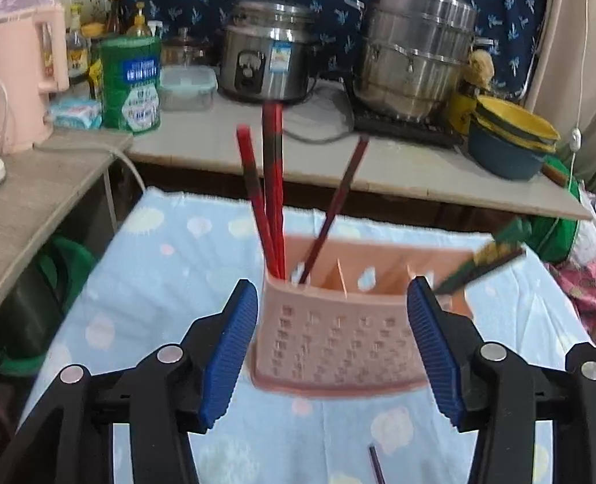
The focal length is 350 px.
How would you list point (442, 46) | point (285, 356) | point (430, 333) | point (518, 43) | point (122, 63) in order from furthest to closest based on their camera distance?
point (518, 43)
point (442, 46)
point (122, 63)
point (285, 356)
point (430, 333)

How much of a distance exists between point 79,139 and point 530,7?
1.31 metres

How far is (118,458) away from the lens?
23.1 cm

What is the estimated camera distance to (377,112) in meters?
0.78

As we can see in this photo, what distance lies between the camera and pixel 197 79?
29.26 inches

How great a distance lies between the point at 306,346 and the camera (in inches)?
10.61

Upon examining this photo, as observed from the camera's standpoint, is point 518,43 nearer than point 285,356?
No

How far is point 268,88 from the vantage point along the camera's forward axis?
0.80 metres

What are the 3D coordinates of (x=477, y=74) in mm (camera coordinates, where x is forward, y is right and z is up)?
(779, 480, 439)

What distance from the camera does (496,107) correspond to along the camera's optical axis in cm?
77.3

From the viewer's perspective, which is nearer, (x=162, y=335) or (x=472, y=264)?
(x=472, y=264)

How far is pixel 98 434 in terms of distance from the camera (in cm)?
6.6

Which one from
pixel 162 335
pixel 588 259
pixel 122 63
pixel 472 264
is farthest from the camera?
pixel 588 259

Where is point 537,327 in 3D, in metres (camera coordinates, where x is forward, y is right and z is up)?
(0.408, 0.332, -0.134)

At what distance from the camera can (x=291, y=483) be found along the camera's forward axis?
0.25 metres

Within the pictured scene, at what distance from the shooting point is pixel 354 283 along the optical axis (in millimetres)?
307

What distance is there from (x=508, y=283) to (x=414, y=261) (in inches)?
11.46

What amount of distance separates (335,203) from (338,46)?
93.8cm

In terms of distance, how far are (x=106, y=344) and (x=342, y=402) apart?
23.7 centimetres

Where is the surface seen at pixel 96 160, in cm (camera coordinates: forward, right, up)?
(49.4, -32.8, 11.9)

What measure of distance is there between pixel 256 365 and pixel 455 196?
1.666ft

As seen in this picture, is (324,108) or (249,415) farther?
(324,108)

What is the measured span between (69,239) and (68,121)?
0.25 metres
